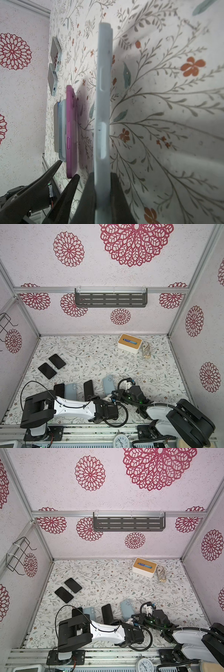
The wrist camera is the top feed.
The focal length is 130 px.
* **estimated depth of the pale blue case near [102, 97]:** 8.6 cm.
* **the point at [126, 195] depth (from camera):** 14.2 cm.
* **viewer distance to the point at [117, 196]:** 7.0 cm.
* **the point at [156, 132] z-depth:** 11.4 cm.
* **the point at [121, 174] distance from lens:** 14.9 cm.
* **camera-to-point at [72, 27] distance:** 31.6 cm.
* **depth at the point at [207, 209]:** 8.4 cm.
